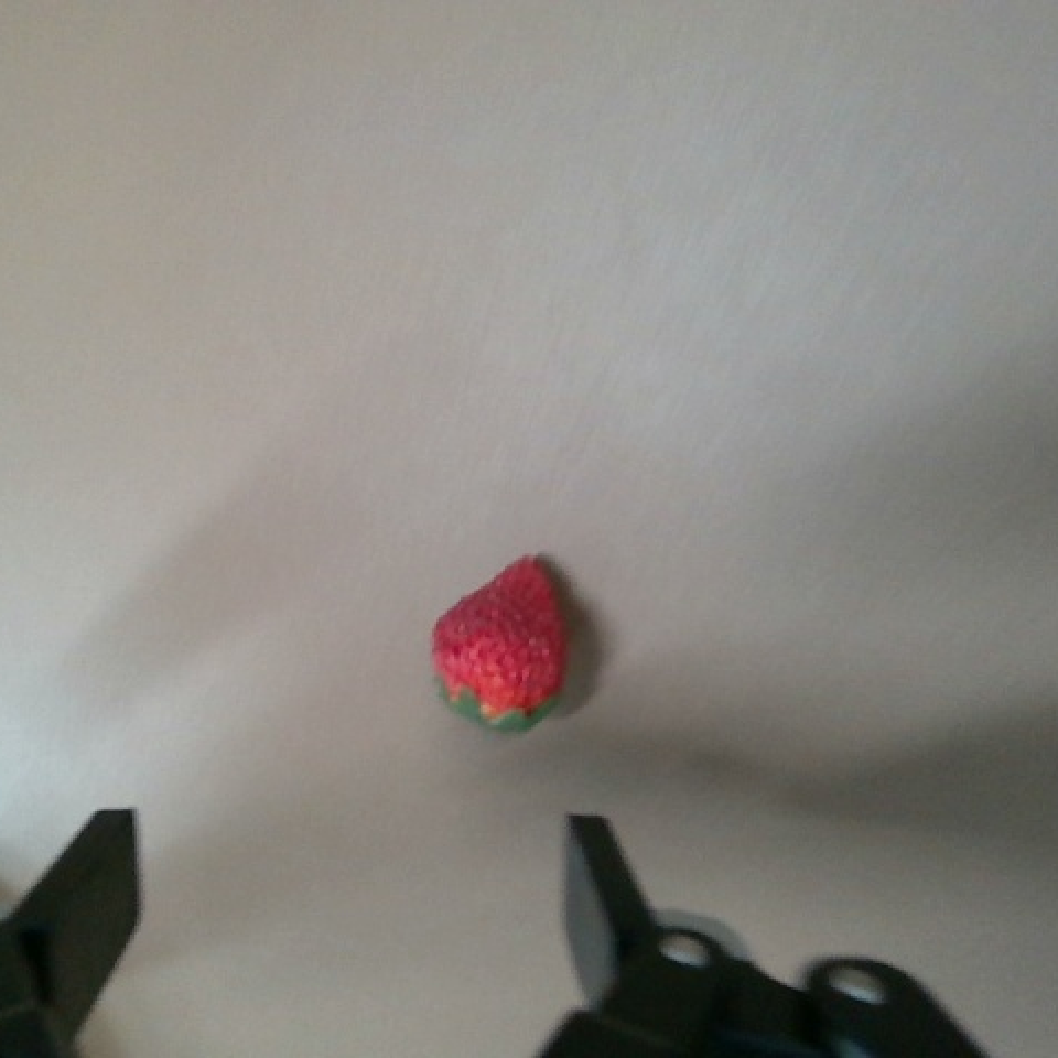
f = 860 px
- the red strawberry est. width: 3cm.
